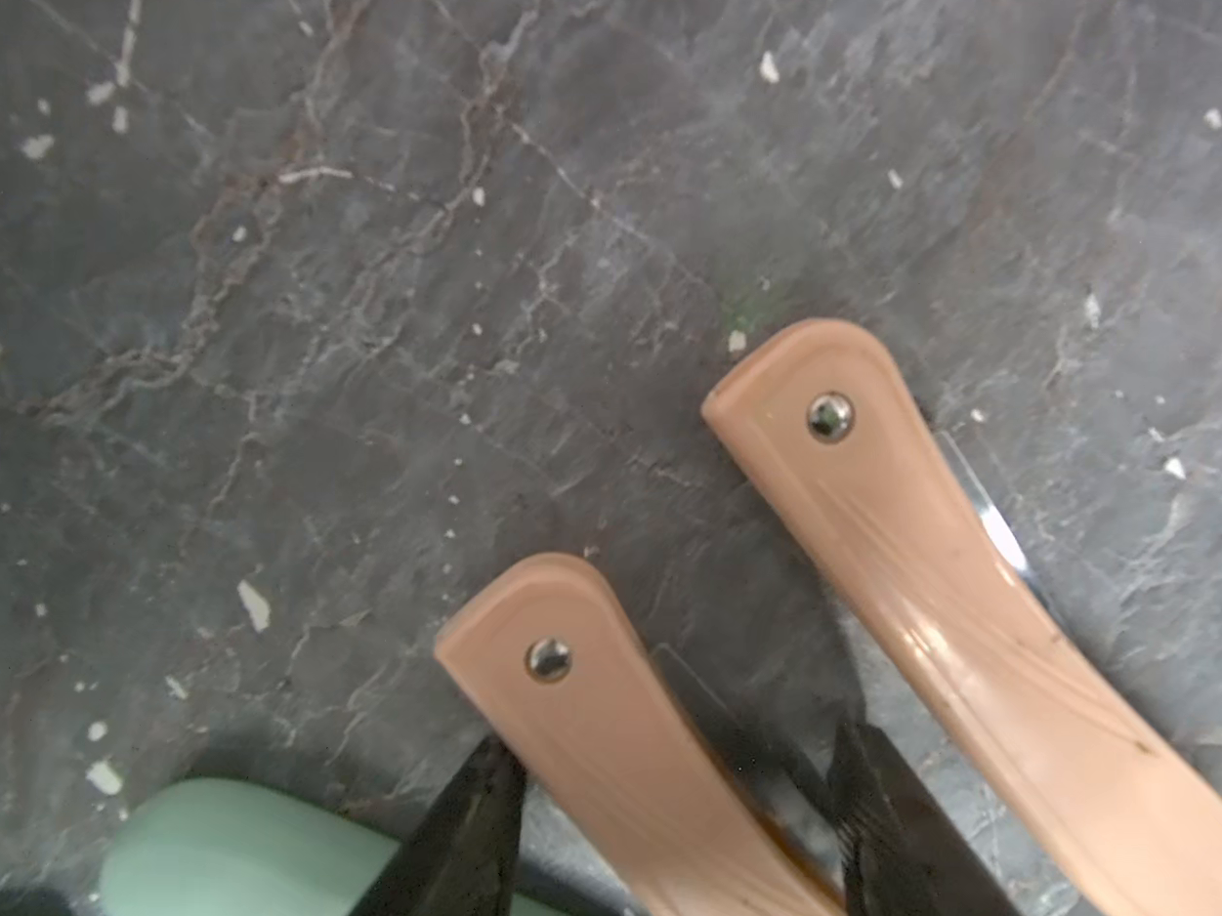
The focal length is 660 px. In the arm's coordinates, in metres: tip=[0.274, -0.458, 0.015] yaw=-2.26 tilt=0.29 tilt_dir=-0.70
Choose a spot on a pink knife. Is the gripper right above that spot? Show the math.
Pink knife: pixel (613, 760)
Where the gripper would land: (677, 777)
Gap right in the picture: about -0.008 m
Gap up in the picture: about 0.011 m
Picture right, in the arm's axes = (cos(yaw), sin(yaw)) = (cos(-2.26), sin(-2.26)) = (-0.636, -0.772)
Picture up, in the arm's axes = (-sin(yaw), cos(yaw)) = (0.772, -0.636)
Move = gap right * picture right + gap up * picture up = -0.008 * (-0.636, -0.772) + 0.011 * (0.772, -0.636) = (0.014, -0.001) m
New position = tip + move = (0.274, -0.458) + (0.014, -0.001) = (0.288, -0.459) m
Distance to move = sqrt(0.014^2 + (-0.001)^2) = 0.014 m
Lined up (within 0.02 m)? 0.014 < 0.02, so yes
